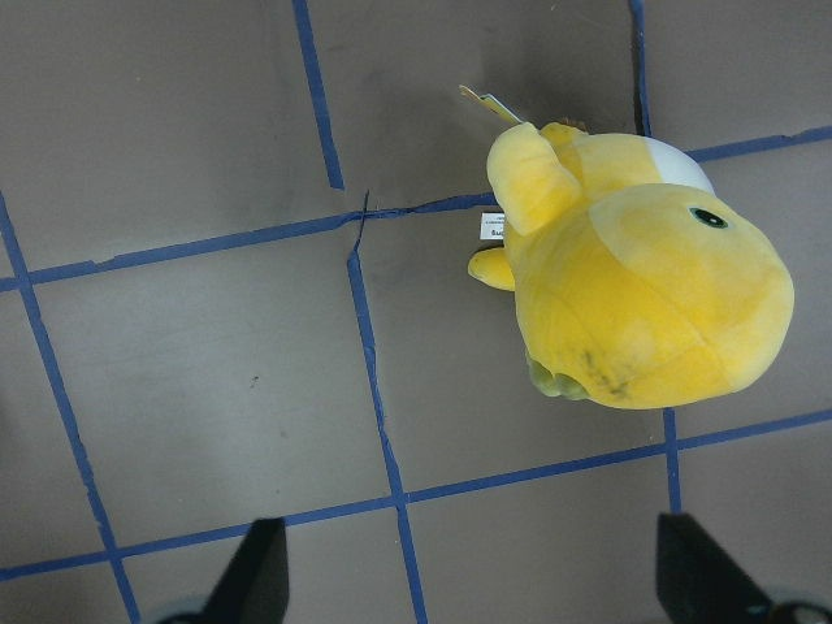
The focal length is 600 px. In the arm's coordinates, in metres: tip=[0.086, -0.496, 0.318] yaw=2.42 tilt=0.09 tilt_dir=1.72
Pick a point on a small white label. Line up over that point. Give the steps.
Small white label: at (489, 229)
Going straight down, the gripper lands at: (408, 322)
Offset right in the picture ≈ 0.063 m
Offset up in the picture ≈ 0.070 m
Picture right, in the arm's axes = (cos(yaw), sin(yaw)) = (cos(2.42), sin(2.42)) = (-0.751, 0.661)
Picture up, in the arm's axes = (-sin(yaw), cos(yaw)) = (-0.661, -0.751)
Move = offset right × picture right + offset up × picture up = 0.063 × (-0.751, 0.661) + 0.070 × (-0.661, -0.751) = (-0.094, -0.011) m
New position = tip + move = (0.086, -0.496) + (-0.094, -0.011) = (-0.008, -0.507) m
Distance to move = √((-0.094)² + (-0.011)²) = 0.095 m
Lined up before moving (within 0.02 m)? 0.095 ≥ 0.02, so no
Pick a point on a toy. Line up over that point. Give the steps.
Toy: at (636, 300)
Going straight down, the gripper lands at: (408, 322)
Offset right in the picture ≈ 0.089 m
Offset up in the picture ≈ 0.044 m
Picture right, in the arm's axes = (cos(yaw), sin(yaw)) = (cos(2.42), sin(2.42)) = (-0.751, 0.661)
Picture up, in the arm's axes = (-sin(yaw), cos(yaw)) = (-0.661, -0.751)
Move = offset right × picture right + offset up × picture up = 0.089 × (-0.751, 0.661) + 0.044 × (-0.661, -0.751) = (-0.096, 0.026) m
New position = tip + move = (0.086, -0.496) + (-0.096, 0.026) = (-0.010, -0.470) m
Distance to move = √((-0.096)² + 0.026²) = 0.099 m
Lined up before moving (within 0.02 m)? 0.099 ≥ 0.02, so no
